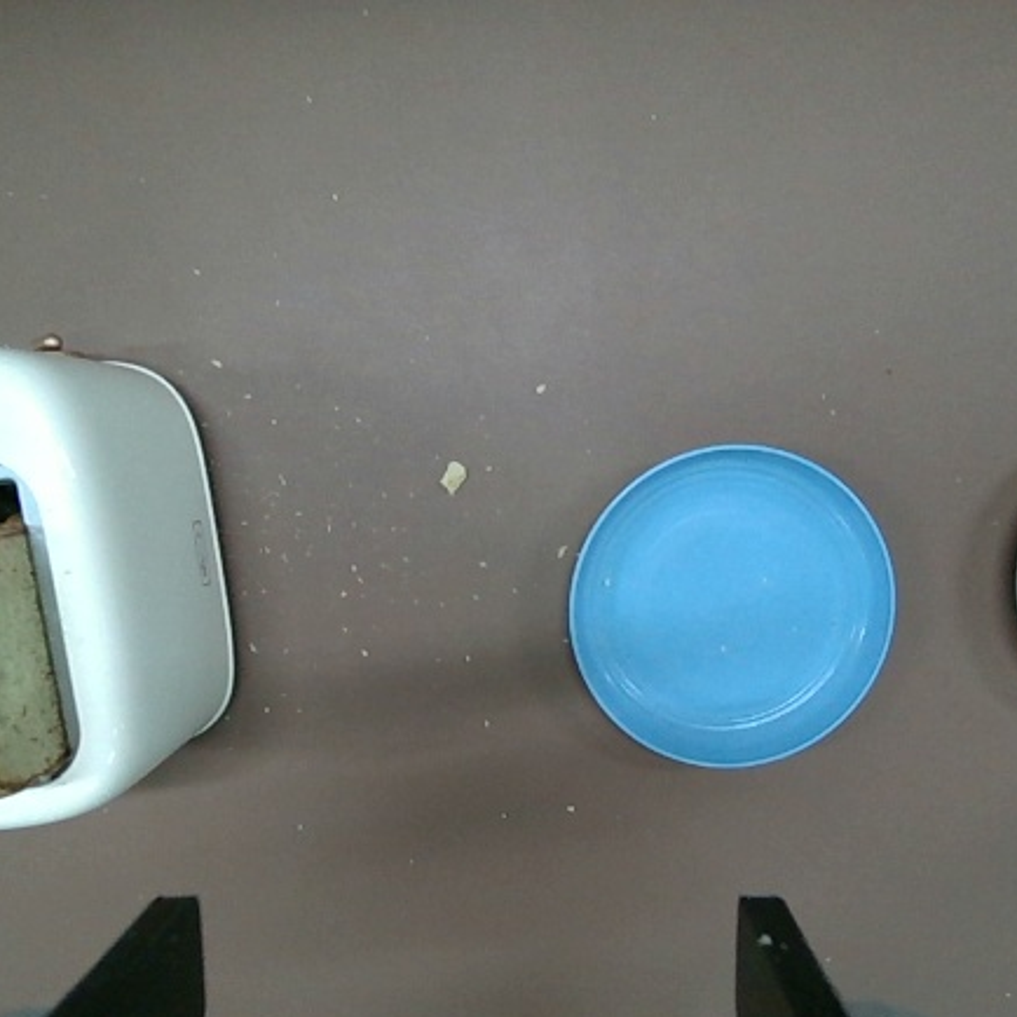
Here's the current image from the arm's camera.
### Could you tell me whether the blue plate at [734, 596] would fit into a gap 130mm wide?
no

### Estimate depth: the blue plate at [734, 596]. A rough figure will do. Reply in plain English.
568mm.

